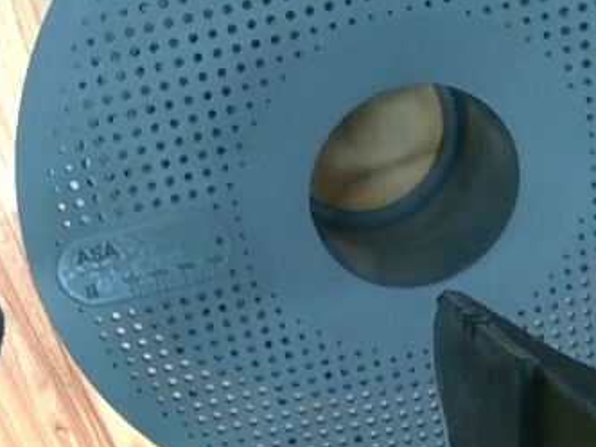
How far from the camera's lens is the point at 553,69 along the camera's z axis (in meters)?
0.191

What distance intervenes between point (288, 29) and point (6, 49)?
0.105 meters

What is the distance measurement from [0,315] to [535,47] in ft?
0.446

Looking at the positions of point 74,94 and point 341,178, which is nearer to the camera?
point 74,94

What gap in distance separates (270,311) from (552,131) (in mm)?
85

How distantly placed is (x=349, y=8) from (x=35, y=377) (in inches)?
7.04

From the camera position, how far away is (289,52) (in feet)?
0.595

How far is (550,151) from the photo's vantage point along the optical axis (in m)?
0.199

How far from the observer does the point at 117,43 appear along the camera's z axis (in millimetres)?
175

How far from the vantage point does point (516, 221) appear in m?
0.205

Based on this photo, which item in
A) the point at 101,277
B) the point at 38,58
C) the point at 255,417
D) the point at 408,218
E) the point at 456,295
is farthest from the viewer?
the point at 408,218

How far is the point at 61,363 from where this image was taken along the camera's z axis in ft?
0.903

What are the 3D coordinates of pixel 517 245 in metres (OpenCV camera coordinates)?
(0.058, 0.006, 0.208)

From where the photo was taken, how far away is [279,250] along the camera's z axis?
0.199m

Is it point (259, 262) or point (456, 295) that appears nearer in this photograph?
point (456, 295)

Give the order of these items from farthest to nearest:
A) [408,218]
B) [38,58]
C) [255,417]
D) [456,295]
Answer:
[408,218] → [255,417] → [38,58] → [456,295]

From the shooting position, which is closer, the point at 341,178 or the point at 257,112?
the point at 257,112

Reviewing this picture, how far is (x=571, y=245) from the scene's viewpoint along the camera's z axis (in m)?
0.209

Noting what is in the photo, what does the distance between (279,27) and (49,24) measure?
0.172ft

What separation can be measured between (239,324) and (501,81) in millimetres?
90

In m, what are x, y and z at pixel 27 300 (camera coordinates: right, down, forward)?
(-0.094, 0.027, 0.265)

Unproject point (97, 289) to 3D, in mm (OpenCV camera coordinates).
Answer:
(-51, 17, 196)

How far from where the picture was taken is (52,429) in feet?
0.933
